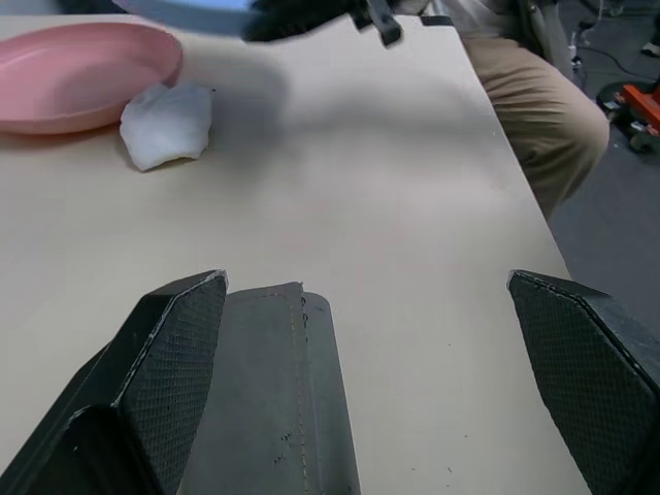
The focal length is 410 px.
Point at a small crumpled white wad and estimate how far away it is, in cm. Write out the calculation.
Pixel: (167, 124)
Edge pixels: (120, 127), (209, 127)
Span in pixels = 209 - 120 = 89 px
Actual span: about 6.8 cm
Depth = focal length * actual span / span in pixels = 410 * 6.8 / 89 = 31.3 cm
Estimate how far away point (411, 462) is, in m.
0.169
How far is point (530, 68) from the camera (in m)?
0.809
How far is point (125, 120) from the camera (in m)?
0.313
